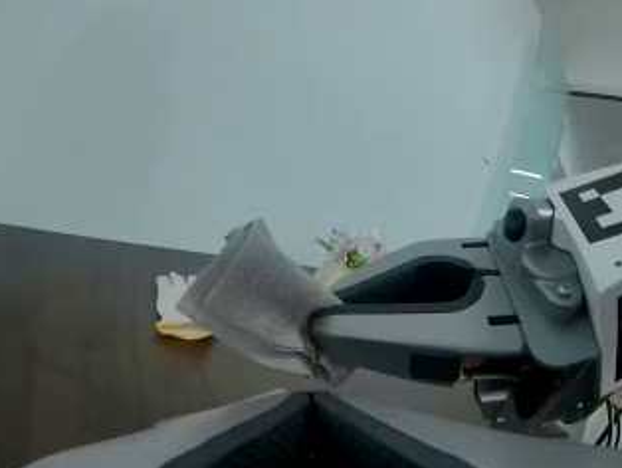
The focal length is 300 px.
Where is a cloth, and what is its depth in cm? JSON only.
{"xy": [252, 302], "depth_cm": 13.8}
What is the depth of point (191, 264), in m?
0.637
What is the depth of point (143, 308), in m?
0.411
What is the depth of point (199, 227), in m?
0.720
